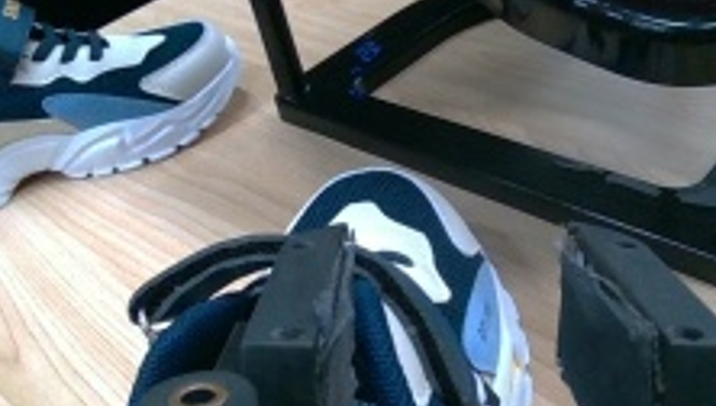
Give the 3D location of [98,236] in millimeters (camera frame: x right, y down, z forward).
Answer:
(-129, 17, 357)

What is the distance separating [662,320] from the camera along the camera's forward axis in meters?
0.075

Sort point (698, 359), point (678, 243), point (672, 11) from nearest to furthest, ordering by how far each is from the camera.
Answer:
point (698, 359) → point (672, 11) → point (678, 243)

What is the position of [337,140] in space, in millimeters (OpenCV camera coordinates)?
(-10, -33, 373)

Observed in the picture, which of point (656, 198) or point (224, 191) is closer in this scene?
point (656, 198)

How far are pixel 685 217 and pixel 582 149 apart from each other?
7.3 cm

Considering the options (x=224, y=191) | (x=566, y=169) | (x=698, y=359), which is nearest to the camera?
(x=698, y=359)

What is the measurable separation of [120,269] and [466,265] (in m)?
0.185

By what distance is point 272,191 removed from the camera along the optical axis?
0.352 meters

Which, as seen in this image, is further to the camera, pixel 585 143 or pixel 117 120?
pixel 117 120

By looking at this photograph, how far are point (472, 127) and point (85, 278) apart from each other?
0.640 feet

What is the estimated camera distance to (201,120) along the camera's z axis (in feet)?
1.318

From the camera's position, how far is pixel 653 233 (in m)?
0.254

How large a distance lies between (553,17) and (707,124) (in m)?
0.142

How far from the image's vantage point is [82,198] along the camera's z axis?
38.9cm

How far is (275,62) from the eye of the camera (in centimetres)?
38.4

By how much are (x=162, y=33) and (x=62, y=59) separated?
6.0 centimetres

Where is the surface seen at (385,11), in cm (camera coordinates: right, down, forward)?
(1.9, -13.0, 48.6)

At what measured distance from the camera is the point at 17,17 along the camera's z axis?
1.204ft

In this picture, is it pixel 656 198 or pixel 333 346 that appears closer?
pixel 333 346

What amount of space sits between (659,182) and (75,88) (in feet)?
0.958

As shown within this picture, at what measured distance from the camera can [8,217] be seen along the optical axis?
1.283 ft

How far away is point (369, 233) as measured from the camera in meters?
0.226
